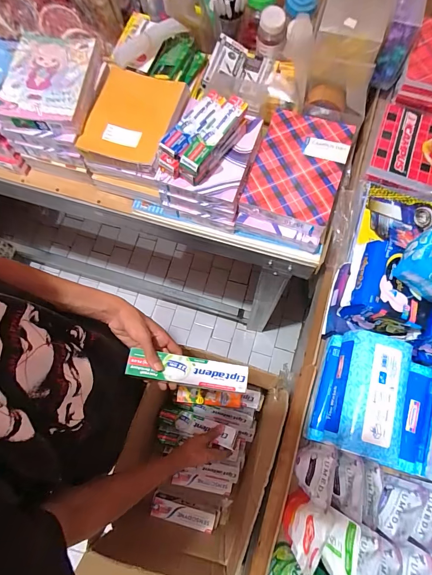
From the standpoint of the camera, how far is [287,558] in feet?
1.470

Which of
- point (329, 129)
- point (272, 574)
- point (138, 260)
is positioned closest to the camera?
point (272, 574)

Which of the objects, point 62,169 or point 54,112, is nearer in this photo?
point 54,112

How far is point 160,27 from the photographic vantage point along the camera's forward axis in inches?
28.76

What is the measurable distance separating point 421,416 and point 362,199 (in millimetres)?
447

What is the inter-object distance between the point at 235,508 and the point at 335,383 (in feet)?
1.464

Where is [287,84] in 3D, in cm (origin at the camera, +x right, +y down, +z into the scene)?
(16.3, -44.8, 74.3)

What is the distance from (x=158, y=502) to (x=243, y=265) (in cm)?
103.3

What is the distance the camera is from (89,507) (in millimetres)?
397

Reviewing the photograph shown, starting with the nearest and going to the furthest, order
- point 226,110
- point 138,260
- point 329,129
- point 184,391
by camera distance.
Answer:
point 226,110 → point 329,129 → point 184,391 → point 138,260

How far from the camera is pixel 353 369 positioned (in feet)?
1.525

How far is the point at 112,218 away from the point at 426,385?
0.737 meters

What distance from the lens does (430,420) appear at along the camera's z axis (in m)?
0.494

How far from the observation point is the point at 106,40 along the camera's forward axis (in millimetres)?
874

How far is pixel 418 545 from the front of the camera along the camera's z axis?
402 millimetres

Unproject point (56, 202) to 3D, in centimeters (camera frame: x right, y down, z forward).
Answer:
(-37.3, -19.3, 78.2)

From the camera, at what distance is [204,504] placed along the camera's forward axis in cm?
74.7

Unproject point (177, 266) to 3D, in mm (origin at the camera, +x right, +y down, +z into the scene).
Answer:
(-180, -92, 1538)

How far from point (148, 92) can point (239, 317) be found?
816mm

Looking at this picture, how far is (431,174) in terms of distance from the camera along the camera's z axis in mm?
685

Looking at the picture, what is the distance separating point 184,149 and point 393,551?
0.718 m

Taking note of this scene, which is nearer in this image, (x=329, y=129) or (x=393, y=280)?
(x=393, y=280)

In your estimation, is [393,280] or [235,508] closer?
[393,280]
